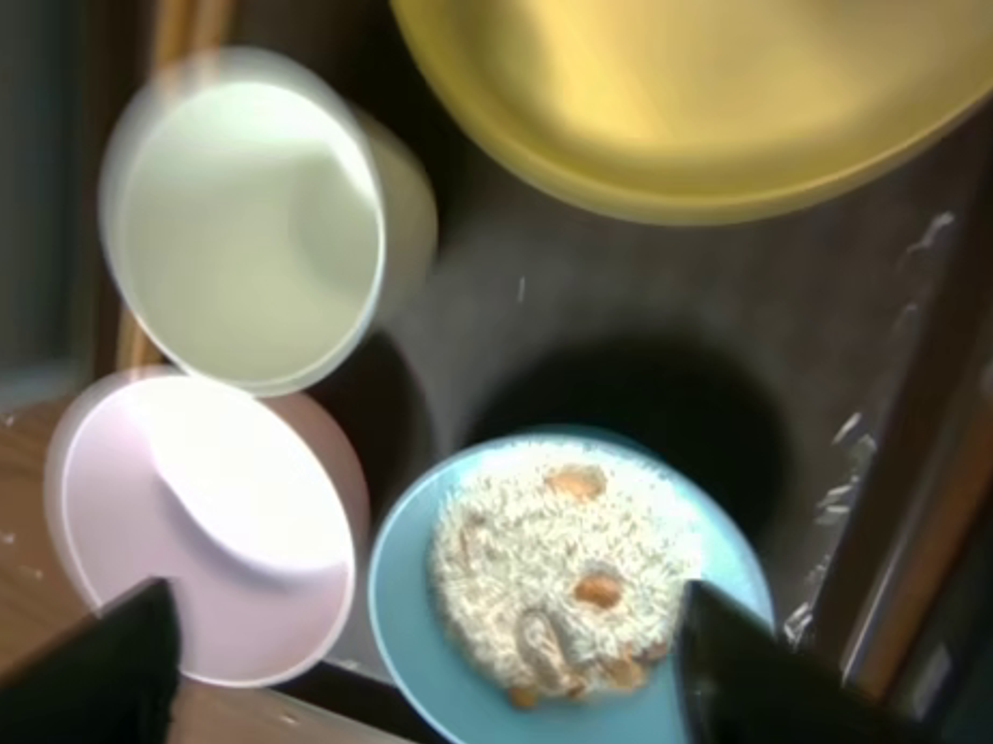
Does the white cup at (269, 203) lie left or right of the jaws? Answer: It's left for the white cup at (269, 203).
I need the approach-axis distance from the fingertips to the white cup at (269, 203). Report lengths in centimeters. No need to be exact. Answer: Approximately 17 centimeters.
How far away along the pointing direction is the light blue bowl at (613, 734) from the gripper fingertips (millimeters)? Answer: The light blue bowl at (613, 734) is 92 millimeters ahead.
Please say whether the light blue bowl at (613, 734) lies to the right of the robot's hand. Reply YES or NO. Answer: YES.
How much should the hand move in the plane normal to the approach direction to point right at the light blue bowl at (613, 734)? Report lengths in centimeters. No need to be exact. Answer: To center the light blue bowl at (613, 734) on the tool axis, the gripper moves 6 centimeters right and 13 centimeters down.
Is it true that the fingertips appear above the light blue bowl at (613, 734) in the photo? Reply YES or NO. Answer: YES.
